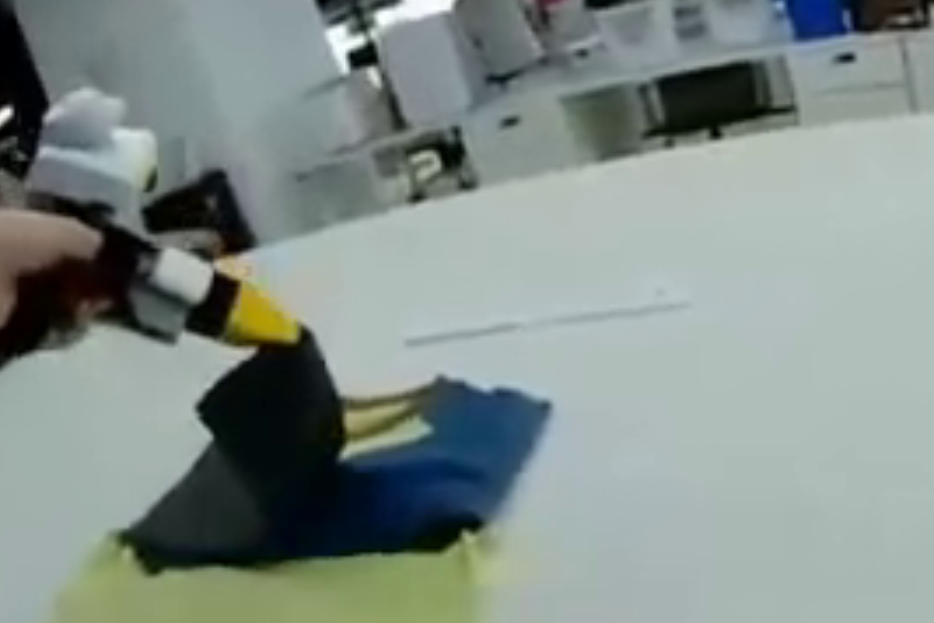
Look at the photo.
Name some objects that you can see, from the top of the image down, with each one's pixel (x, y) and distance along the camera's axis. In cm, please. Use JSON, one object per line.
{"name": "white cabinet", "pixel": [862, 75], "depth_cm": 195.9}
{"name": "white cabinet", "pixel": [508, 138], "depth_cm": 249.9}
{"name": "white cabinet", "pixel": [348, 187], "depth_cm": 327.7}

